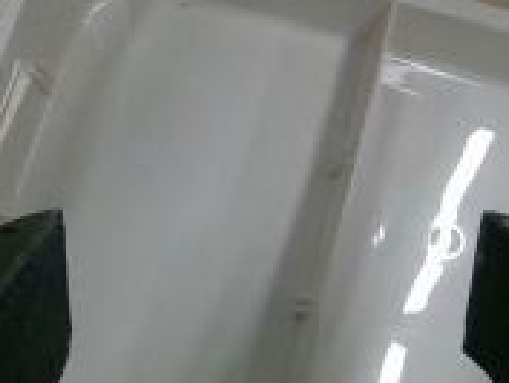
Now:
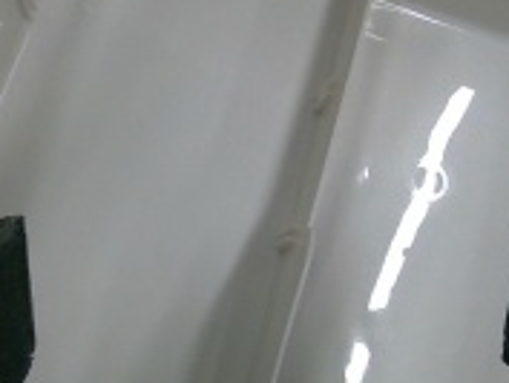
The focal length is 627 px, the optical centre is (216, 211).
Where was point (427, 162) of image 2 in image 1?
[441, 221]
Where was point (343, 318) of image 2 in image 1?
[360, 380]
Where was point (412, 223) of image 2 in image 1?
[426, 284]
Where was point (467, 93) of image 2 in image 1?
[482, 143]
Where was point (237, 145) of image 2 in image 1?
[252, 209]
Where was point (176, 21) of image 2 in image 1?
[191, 88]
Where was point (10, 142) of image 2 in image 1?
hidden
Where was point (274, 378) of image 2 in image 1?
out of view
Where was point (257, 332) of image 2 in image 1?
out of view
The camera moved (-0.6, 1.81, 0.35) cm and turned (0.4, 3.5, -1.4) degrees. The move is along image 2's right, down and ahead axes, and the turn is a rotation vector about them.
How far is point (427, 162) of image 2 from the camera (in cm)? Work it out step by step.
In image 1: (441, 221)
Lens distortion: small
Corrected for the turn = (441, 221) rotated by (-0.4, -3.5, 1.4) degrees = (398, 230)
Shift in y = 230 - 162 = 68 px
Pixels from centre = 230 - 211 = 19 px
Depth = (focal length * move down - pixels from centre * move ahead) / shift = (627 * 1.81 - 19 * 0.35) / 68 = (1134.87 - 6.65) / 68 = 1128.22 / 68 = 16.6 cm
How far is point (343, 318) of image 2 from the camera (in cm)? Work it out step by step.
In image 1: (360, 380)
Lens distortion: small
Corrected for the turn = (360, 380) rotated by (-0.4, -3.5, 1.4) degrees = (316, 386)
Shift in y = 386 - 318 = 68 px
Pixels from centre = 386 - 211 = 175 px
Depth = (focal length * move down - pixels from centre * move ahead) / shift = (627 * 1.81 - 175 * 0.35) / 68 = (1134.87 - 61.25) / 68 = 1073.62 / 68 = 15.8 cm
